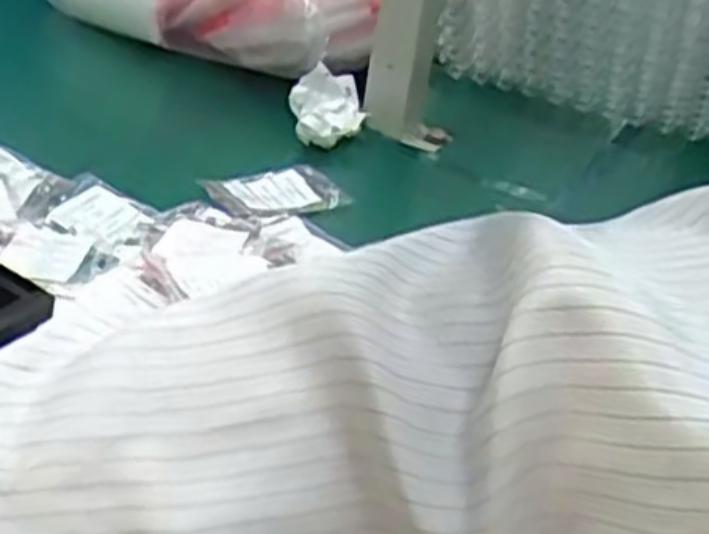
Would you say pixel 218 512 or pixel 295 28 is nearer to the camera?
pixel 218 512

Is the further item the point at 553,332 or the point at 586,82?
the point at 586,82

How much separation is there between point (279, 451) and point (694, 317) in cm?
9.6

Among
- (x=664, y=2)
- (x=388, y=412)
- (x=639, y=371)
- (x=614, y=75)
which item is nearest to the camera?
(x=639, y=371)

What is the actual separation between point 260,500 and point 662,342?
0.311ft

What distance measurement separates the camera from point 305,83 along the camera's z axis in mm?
801

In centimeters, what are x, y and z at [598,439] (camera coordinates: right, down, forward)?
(5.0, 3.5, 20.5)

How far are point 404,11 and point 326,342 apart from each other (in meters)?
0.639

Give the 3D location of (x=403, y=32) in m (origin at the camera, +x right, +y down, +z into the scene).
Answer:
(0.041, -0.200, 0.831)

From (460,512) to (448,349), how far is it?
0.039 m

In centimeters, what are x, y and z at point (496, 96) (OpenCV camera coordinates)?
(12.8, -15.4, 88.4)

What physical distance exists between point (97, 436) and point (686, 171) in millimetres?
713

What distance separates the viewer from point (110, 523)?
8.67 inches

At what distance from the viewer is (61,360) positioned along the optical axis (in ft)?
0.797

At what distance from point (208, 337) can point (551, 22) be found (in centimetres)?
64.4

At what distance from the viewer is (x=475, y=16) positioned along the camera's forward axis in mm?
853

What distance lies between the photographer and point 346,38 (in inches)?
32.41

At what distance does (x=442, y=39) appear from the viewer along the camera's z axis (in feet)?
2.933

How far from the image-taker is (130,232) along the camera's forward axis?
2.130 ft

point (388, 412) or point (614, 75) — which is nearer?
point (388, 412)

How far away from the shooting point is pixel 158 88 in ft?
3.098

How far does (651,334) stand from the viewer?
20.2cm

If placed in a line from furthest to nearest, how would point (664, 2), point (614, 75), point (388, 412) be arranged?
point (614, 75), point (664, 2), point (388, 412)
